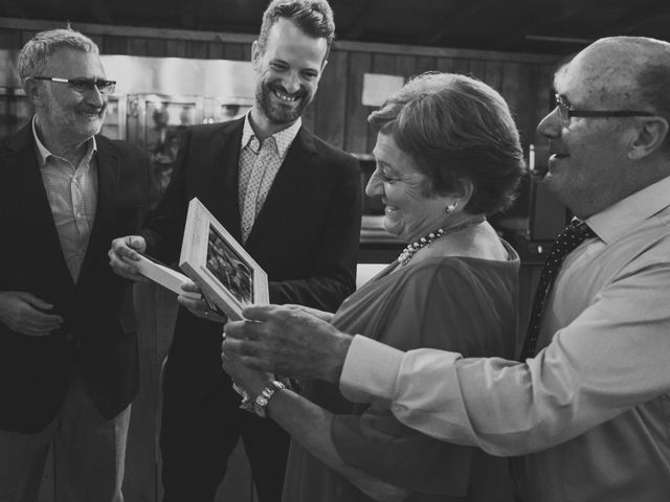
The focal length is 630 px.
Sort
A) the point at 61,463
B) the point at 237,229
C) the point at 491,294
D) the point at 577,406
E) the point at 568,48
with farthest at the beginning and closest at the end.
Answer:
the point at 568,48, the point at 61,463, the point at 237,229, the point at 491,294, the point at 577,406

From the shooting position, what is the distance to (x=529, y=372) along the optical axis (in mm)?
992

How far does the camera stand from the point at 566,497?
1.10 meters

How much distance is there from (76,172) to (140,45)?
4.52 m

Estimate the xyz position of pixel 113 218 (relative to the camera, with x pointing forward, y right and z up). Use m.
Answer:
(2.02, -0.70, 0.10)

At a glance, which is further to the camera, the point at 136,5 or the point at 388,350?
the point at 136,5

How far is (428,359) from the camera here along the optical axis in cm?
101

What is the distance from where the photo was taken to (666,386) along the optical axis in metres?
0.97

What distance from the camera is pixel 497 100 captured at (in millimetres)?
1164

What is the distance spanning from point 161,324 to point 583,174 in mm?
1898

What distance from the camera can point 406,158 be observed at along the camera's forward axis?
1.18 metres

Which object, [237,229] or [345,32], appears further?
[345,32]

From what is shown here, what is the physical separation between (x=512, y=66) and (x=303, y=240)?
18.6 ft

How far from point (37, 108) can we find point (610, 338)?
1858 mm

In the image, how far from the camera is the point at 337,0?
4.84m

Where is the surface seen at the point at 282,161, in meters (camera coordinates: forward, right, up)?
(1.94, -0.16, 0.27)

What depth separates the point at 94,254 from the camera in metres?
1.98

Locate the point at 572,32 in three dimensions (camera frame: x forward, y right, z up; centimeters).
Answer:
(566, 212, 195)

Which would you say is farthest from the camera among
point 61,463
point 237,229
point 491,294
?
point 61,463

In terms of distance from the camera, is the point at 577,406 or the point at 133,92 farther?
the point at 133,92

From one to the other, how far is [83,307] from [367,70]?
5.11 meters

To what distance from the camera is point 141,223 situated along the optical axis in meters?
2.15

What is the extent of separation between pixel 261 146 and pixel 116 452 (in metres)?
1.11
